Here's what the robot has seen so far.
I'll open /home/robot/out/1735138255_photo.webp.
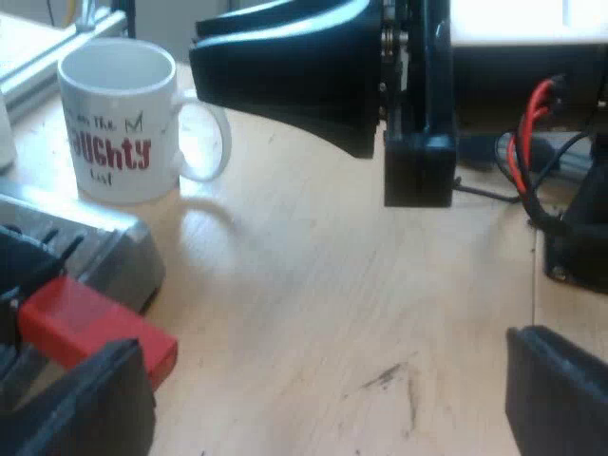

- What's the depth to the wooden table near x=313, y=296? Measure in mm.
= 404
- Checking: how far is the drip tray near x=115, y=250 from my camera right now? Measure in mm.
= 333
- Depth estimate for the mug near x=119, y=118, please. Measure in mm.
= 397
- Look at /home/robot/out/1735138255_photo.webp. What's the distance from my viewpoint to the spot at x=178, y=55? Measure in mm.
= 1344
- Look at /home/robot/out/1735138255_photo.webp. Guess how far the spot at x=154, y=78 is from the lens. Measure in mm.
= 445
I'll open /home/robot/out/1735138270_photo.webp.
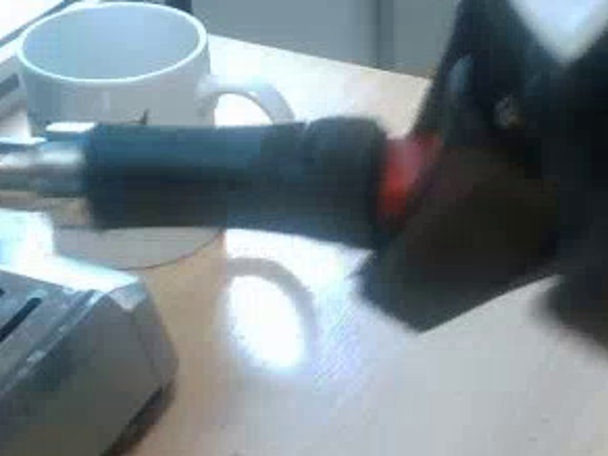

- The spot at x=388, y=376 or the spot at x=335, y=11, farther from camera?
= spot at x=335, y=11
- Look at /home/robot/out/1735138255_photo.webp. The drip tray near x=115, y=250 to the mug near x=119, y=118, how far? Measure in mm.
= 112
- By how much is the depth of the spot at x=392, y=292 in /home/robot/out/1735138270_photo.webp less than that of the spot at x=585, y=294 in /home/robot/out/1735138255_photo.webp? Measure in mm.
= 151
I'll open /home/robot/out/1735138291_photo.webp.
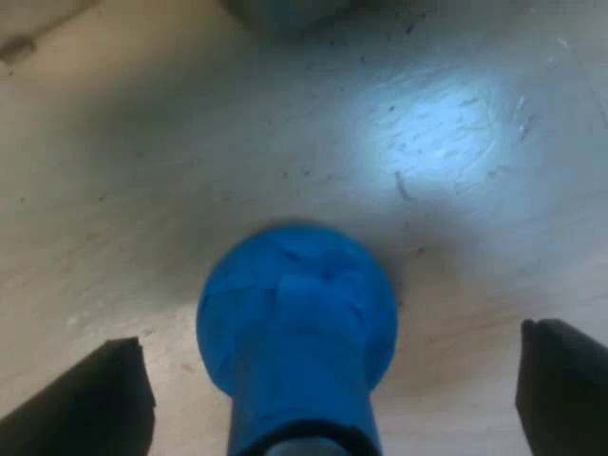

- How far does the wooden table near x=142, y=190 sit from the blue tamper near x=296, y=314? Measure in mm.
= 52
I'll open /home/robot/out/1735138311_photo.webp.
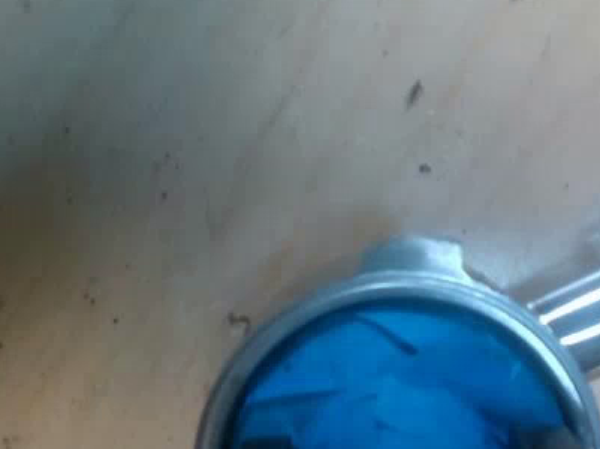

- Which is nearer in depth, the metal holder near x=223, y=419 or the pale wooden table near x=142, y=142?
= metal holder
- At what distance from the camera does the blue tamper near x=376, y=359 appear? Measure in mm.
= 106
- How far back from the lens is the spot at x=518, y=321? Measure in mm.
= 113
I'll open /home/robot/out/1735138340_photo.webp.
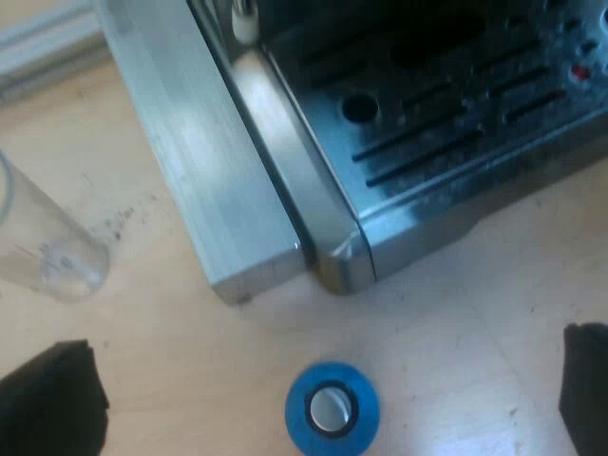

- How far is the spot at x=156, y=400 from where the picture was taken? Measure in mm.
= 324
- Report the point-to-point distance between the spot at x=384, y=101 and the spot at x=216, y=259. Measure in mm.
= 121
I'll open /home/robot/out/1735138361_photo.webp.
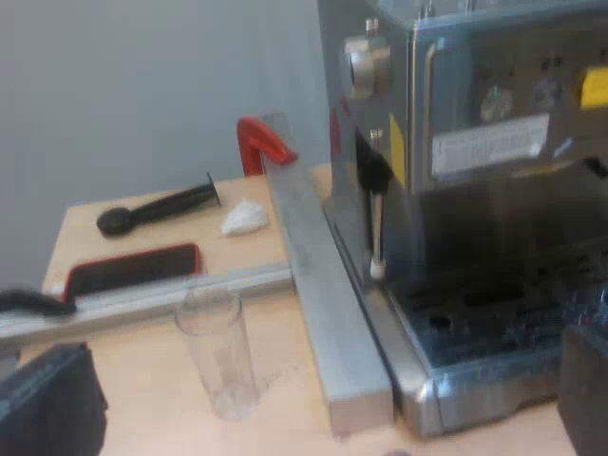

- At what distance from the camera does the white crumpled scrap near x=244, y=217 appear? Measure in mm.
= 722
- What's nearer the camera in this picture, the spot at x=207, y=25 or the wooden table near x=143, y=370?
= wooden table near x=143, y=370
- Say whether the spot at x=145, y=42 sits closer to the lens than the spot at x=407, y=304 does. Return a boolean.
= false
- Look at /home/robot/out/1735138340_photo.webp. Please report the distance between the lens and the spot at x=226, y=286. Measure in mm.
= 296
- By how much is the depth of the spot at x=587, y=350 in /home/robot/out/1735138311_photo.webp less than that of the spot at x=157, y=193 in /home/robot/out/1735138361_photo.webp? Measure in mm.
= 721
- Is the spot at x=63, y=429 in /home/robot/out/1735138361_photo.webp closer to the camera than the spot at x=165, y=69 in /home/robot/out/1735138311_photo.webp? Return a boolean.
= true
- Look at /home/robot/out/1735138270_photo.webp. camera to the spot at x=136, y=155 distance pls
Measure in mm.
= 314
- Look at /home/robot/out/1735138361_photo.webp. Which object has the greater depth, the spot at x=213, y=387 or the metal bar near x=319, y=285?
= metal bar near x=319, y=285
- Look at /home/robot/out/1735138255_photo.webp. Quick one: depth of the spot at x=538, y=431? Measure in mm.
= 106
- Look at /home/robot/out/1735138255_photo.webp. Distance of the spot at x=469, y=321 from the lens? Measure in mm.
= 405
